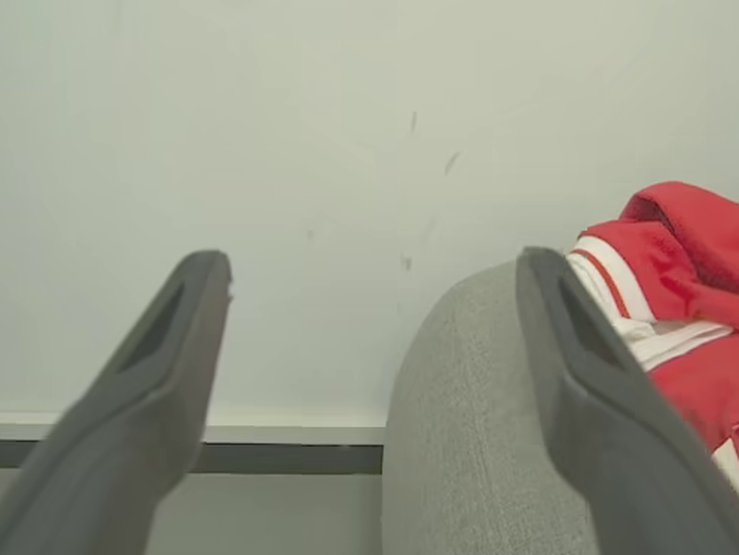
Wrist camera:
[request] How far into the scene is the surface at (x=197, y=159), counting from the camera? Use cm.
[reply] 62.4
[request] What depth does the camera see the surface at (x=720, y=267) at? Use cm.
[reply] 32.1
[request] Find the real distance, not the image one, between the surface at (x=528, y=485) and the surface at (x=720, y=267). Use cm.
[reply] 13.3
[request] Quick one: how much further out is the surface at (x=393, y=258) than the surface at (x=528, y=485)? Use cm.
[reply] 32.5
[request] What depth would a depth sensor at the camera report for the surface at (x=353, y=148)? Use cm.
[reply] 61.5
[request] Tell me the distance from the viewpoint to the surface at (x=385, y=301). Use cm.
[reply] 68.3
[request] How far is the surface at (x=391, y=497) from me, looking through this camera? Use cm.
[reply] 49.1
